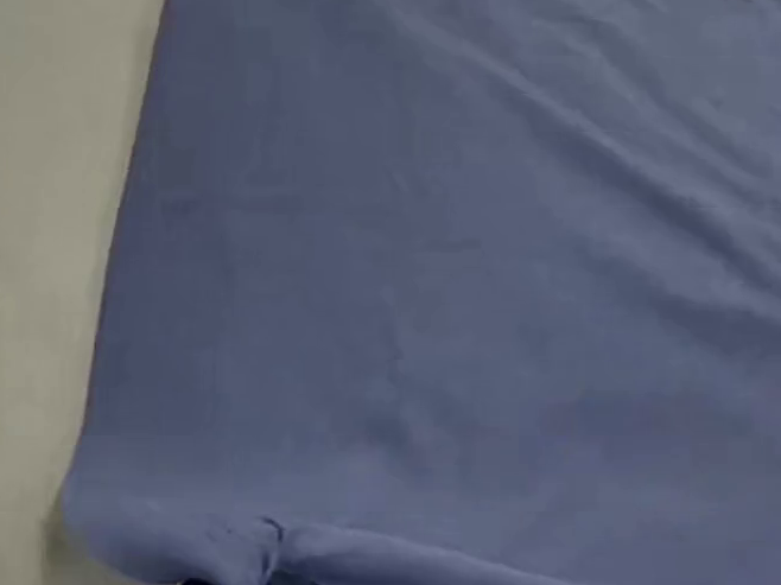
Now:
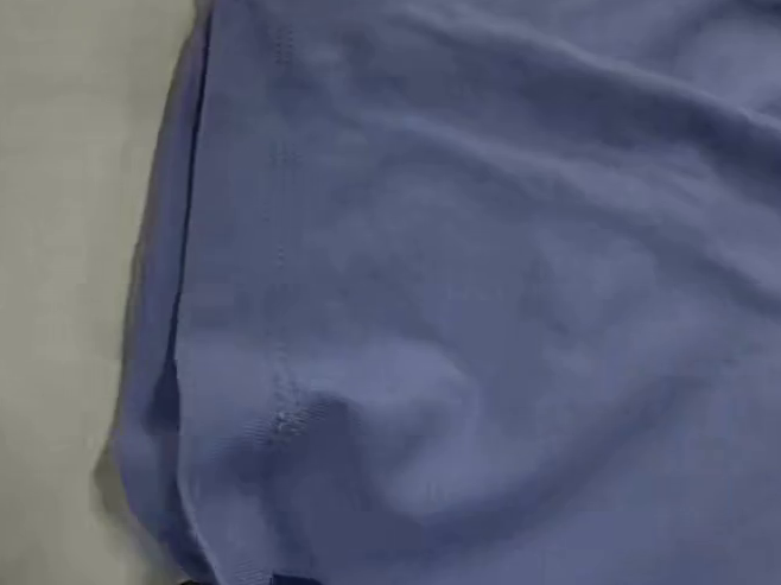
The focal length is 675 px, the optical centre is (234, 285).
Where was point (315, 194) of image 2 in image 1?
[194, 267]
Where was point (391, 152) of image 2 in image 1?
[257, 229]
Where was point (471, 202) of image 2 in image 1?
[326, 264]
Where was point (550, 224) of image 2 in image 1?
[397, 277]
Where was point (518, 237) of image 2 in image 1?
[367, 290]
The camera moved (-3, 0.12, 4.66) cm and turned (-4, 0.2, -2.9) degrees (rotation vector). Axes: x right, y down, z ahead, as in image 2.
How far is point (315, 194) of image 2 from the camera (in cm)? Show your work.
Match in image 1: (194, 267)
Lens distortion: small
With the camera's turn undone = (194, 267) rotated by (4, -0.2, 2.9) degrees = (194, 218)
Shift in x = 194 − 315 = -121 px
Pixels from centre = 194 − 234 = -40 px
Depth = (focal length × move right − pixels from centre × move ahead) ÷ shift = (675 × (-3) − (-40) × 4.66) ÷ (-121) = (-2025 − (-186.4)) ÷ (-121) = -1838.6 ÷ (-121) = 15.2 cm
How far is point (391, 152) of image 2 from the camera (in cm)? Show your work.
Match in image 1: (257, 229)
Lens distortion: small
With the camera's turn undone = (257, 229) rotated by (4, -0.2, 2.9) degrees = (259, 182)
Shift in x = 259 − 391 = -132 px
Pixels from centre = 259 − 234 = 25 px
Depth = (focal length × move right − pixels from centre × move ahead) ÷ shift = (675 × (-3) − 25 × 4.66) ÷ (-132) = (-2025 − 116.5) ÷ (-132) = -2141.5 ÷ (-132) = 16.2 cm
